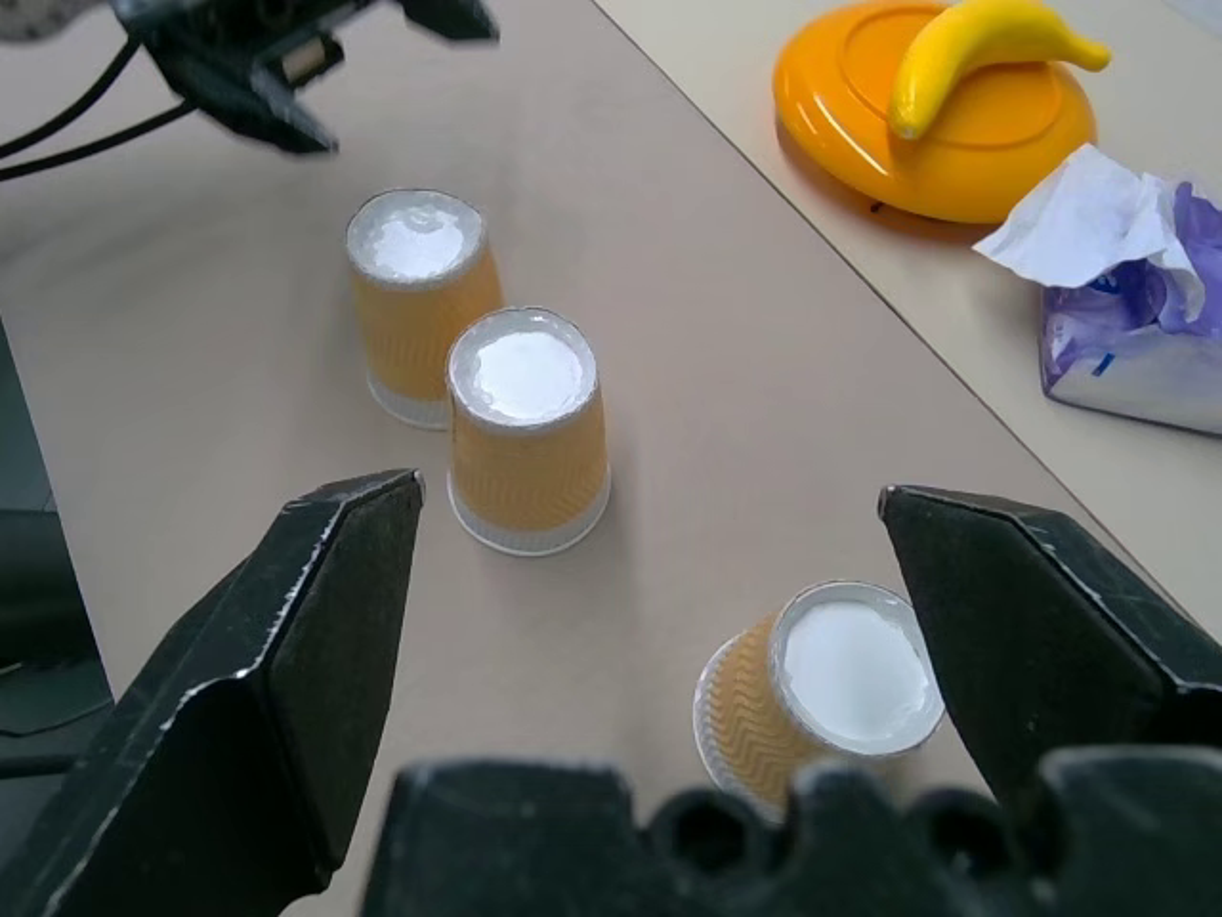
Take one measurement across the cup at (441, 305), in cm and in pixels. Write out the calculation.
Actual size ≈ 5.7 cm
Opposite edges: (359, 319), (501, 296)
Size in the image = √((501 - 359)² + (319 - 296)²) = 144 px
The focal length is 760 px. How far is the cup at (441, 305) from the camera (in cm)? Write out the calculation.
Distance = focal length · actual size / size in the image = 760 · 5.7 / 144 = 30.1 cm
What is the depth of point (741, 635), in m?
0.293
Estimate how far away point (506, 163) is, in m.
0.439
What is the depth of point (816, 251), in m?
0.422
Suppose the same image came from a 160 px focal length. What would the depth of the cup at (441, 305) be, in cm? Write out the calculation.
Distance = focal length · actual size / size in the image = 160 · 5.7 / 144 = 6.3 cm
